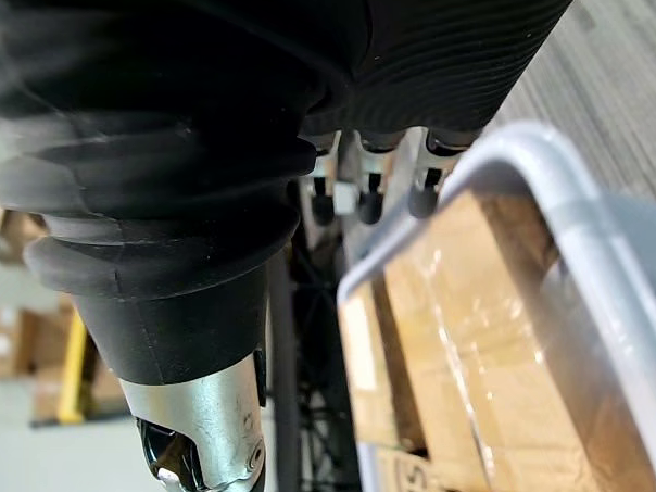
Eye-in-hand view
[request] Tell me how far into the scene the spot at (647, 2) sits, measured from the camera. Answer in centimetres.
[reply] The depth is 46.8cm.
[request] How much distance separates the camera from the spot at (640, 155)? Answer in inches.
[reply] The camera is 19.3in from the spot at (640, 155).
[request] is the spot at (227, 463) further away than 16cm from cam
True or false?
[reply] False.
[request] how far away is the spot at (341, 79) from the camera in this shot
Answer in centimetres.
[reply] Maybe 6.6cm.
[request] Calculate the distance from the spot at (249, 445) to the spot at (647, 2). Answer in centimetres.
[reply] That's roughly 72.8cm.
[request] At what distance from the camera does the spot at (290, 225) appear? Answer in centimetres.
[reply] 6.7cm from the camera.
